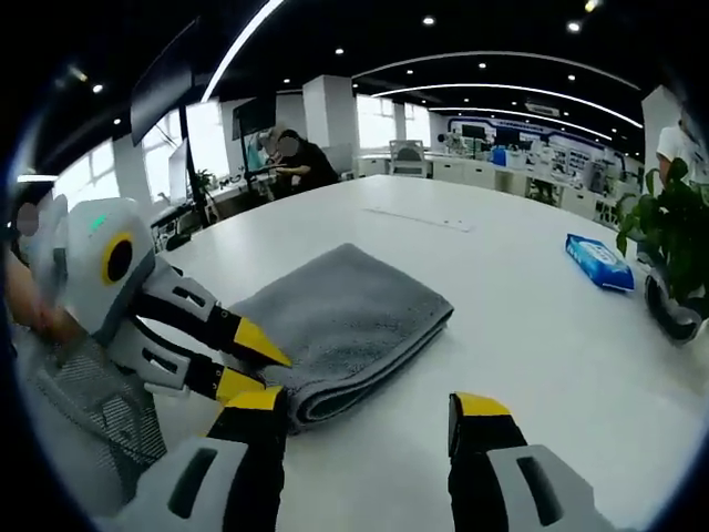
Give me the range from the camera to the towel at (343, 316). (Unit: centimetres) Maybe 20 cm.
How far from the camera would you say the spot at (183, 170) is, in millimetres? 575 mm.
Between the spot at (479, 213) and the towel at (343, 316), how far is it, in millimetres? Around 530 mm, point to point.
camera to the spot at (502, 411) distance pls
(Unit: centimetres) I'd estimate 7 cm.
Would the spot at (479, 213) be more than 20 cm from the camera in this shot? Yep.
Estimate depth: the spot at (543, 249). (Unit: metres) About 0.36 m from the camera.
